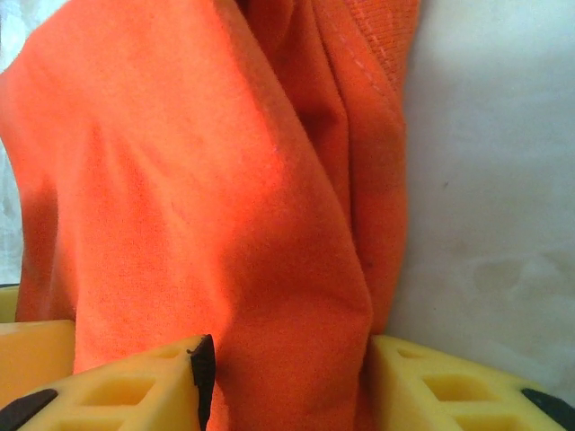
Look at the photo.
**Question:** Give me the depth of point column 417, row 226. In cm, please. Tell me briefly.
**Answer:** Maybe 8.9 centimeters.

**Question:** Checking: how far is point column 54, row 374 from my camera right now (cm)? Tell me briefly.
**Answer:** It's 11.9 centimeters away.

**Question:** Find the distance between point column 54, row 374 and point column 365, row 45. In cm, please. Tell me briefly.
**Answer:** About 14.0 centimeters apart.

